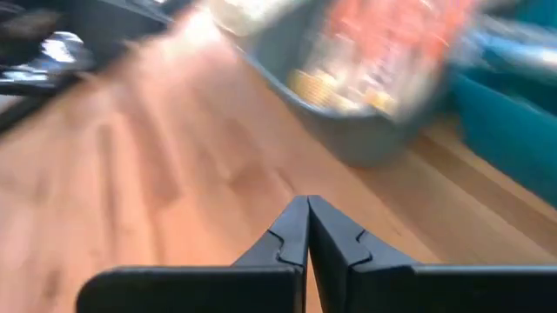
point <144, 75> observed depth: 46.6 cm
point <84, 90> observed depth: 52.3 cm
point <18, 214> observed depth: 36.7 cm
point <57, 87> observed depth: 55.4 cm
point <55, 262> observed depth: 29.0 cm
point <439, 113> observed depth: 21.5 cm
